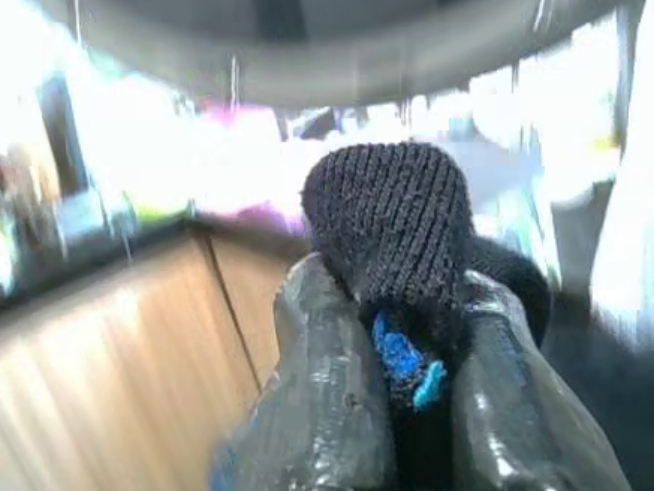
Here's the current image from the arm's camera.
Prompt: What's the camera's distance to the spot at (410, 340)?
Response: approximately 7.2 cm

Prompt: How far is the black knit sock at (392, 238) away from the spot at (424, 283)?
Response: approximately 0.8 cm

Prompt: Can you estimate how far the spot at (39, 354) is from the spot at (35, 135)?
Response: approximately 39.4 cm

